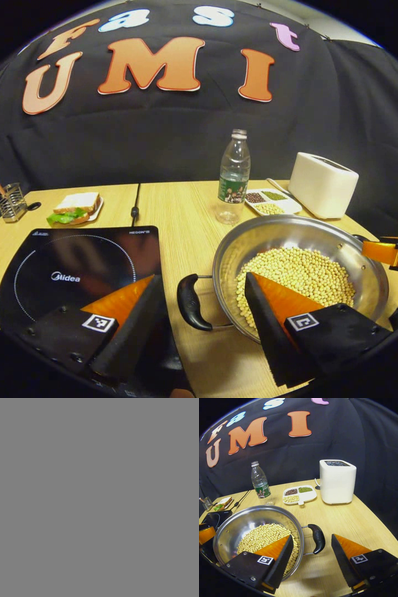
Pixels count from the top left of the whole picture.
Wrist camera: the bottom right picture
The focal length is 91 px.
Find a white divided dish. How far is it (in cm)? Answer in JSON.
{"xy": [299, 494], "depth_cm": 41.0}
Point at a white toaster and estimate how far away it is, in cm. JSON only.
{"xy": [337, 481], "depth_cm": 28.0}
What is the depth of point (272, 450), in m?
0.519
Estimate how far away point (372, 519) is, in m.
0.239
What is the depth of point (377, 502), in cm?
60.3
